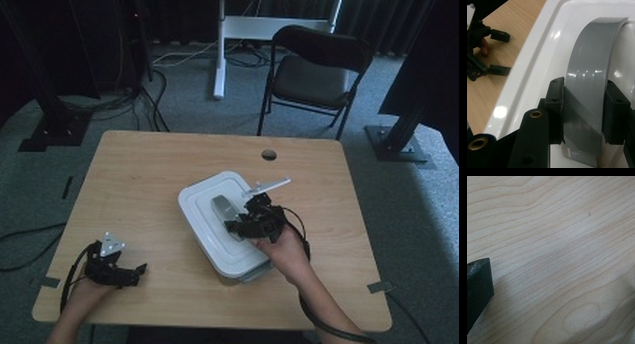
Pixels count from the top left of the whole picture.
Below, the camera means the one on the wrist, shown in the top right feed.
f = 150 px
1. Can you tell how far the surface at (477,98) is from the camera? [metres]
Approximately 0.329 m
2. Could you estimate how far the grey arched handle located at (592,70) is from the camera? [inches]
Approximately 3.4 in
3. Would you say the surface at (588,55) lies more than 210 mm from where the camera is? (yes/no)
No
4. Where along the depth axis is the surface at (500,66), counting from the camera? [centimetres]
Approximately 30.5 cm
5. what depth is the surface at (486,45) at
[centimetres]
Approximately 36.1 cm
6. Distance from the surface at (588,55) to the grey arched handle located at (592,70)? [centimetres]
Approximately 1.1 cm
